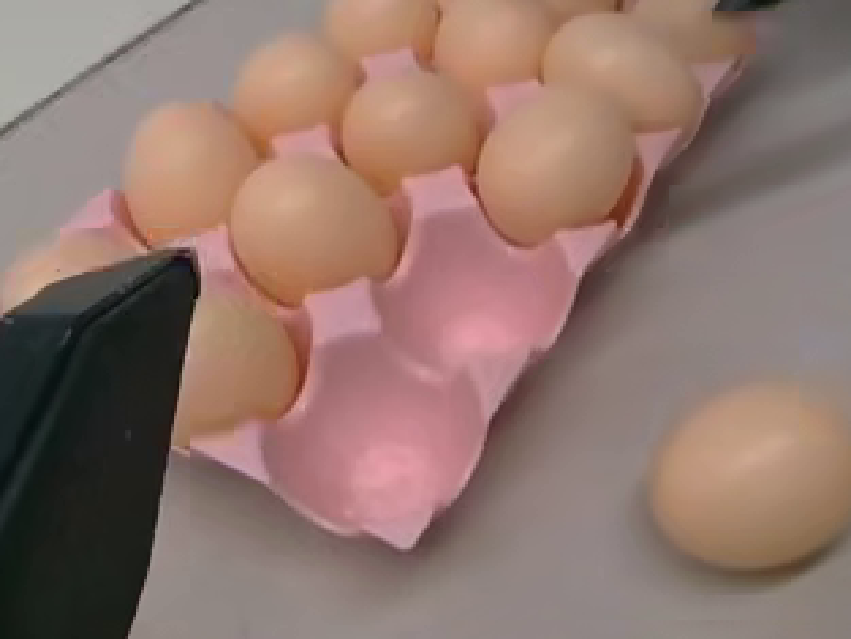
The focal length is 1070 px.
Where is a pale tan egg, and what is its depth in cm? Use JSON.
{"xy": [762, 471], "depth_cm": 21.0}
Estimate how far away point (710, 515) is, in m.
0.213
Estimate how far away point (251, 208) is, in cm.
26.3
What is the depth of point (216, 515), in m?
0.252
